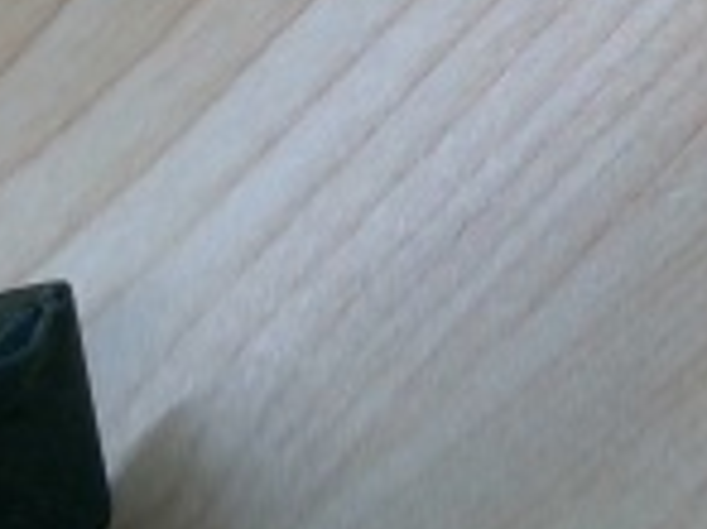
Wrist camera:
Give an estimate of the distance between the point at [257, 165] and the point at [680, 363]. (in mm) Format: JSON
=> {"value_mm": 48}
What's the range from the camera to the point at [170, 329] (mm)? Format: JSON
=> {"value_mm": 107}
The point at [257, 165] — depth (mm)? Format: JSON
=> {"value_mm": 114}
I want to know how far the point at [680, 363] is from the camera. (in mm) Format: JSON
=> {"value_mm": 97}
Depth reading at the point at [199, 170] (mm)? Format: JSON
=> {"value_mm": 115}
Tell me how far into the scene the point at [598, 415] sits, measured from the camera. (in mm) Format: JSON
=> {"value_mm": 96}
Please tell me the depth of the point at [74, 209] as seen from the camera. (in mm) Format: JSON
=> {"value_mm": 115}
